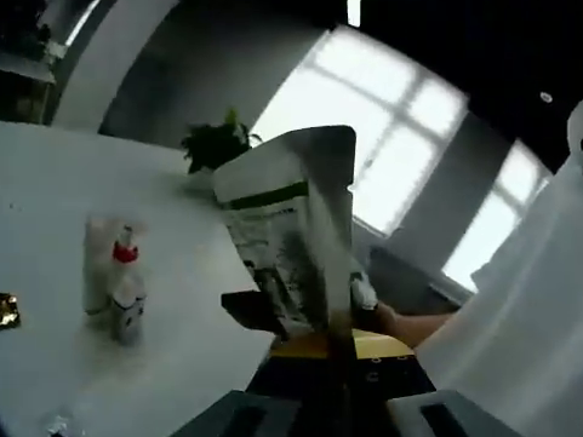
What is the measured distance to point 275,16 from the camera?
7.426ft

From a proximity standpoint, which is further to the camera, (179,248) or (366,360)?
(179,248)

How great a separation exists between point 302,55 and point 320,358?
280.2cm

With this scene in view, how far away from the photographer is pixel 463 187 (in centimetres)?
207.5

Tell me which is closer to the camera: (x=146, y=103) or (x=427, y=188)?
(x=427, y=188)

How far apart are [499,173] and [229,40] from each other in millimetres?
3305

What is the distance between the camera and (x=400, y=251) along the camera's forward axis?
2272 mm

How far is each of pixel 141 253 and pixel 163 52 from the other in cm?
318.3

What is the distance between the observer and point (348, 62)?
220.5cm

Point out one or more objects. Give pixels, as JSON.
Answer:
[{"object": "green-and-silver sachet", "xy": [292, 233]}, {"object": "white table", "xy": [32, 202]}, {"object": "gold packet", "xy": [4, 310]}]

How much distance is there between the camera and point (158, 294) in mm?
434

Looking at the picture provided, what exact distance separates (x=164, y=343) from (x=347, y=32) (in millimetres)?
2933

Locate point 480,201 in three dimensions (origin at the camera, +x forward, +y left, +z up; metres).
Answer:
(2.046, -1.861, 0.180)

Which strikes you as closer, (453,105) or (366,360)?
(366,360)

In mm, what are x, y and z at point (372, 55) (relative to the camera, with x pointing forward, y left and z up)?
(2143, -757, 1687)

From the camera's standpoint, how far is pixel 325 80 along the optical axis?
2.268 m

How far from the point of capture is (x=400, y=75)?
6.928ft

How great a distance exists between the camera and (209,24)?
2.364 meters
